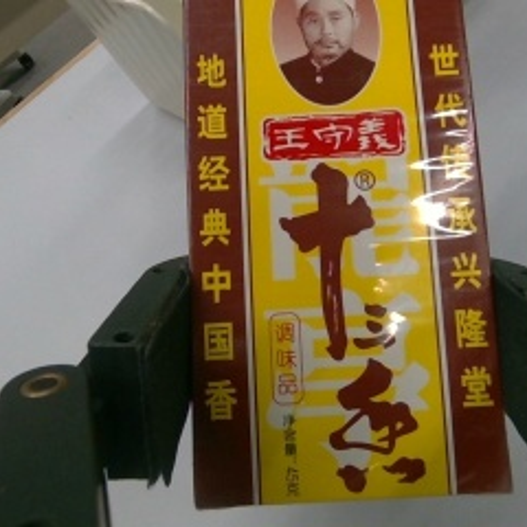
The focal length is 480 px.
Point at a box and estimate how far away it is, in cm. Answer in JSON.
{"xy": [350, 405], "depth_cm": 7.8}
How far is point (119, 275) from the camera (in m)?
0.239
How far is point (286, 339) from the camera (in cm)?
8.0
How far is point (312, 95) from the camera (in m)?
0.084
